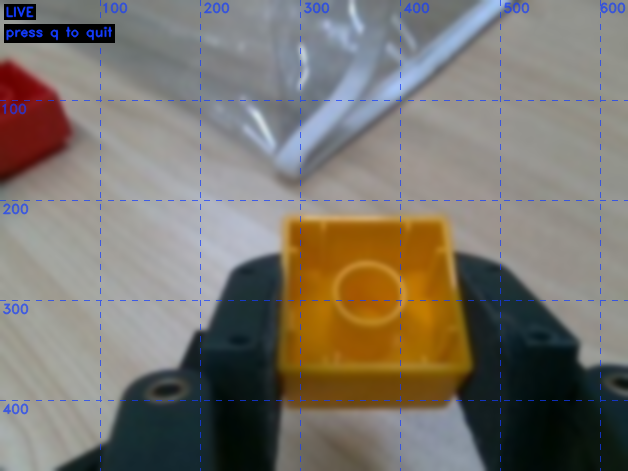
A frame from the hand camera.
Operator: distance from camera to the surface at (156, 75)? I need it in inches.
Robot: I'd estimate 9 in.
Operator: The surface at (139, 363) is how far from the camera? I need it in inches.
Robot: Looks like 6 in.
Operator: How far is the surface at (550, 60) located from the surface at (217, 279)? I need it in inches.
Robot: It's about 7 in.
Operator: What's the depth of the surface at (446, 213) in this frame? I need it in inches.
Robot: Around 7 in.
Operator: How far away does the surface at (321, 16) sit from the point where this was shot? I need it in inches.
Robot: Somewhere near 11 in.
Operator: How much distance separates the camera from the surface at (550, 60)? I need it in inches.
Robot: Estimated at 10 in.
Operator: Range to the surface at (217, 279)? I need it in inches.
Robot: The camera is 6 in from the surface at (217, 279).
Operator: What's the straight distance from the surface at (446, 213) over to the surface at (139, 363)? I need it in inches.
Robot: Approximately 4 in.
